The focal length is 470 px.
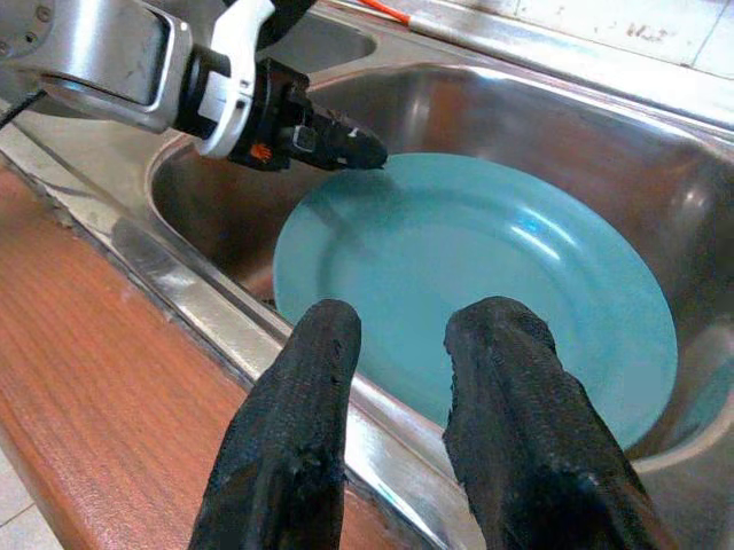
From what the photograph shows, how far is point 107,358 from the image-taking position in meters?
0.183

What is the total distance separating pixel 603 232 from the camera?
0.305m

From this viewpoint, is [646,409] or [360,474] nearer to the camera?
[360,474]

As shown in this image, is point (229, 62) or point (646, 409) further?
point (229, 62)

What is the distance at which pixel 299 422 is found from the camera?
64mm

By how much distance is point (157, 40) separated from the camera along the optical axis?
0.225m

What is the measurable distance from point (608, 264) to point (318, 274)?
18.5 cm

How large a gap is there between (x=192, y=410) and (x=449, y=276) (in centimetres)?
17.7

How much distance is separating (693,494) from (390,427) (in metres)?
0.099

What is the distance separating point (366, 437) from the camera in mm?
155

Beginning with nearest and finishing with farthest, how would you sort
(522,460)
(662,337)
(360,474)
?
1. (522,460)
2. (360,474)
3. (662,337)

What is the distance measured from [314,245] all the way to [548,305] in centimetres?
15.0

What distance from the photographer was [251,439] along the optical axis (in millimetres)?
62

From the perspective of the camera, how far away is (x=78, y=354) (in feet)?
0.605

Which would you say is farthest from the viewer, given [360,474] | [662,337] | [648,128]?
[648,128]

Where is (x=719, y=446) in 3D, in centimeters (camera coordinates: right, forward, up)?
(12.4, 16.0, -6.1)

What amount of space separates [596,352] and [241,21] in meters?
0.268

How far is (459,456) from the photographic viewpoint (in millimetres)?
89

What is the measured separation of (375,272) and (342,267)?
0.069 feet

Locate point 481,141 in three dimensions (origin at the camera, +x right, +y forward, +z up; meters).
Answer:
(0.121, 0.479, 0.136)

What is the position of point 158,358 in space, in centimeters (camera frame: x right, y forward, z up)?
(-8.4, 18.5, -3.5)

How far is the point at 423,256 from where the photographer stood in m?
0.301

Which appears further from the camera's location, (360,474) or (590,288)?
(590,288)
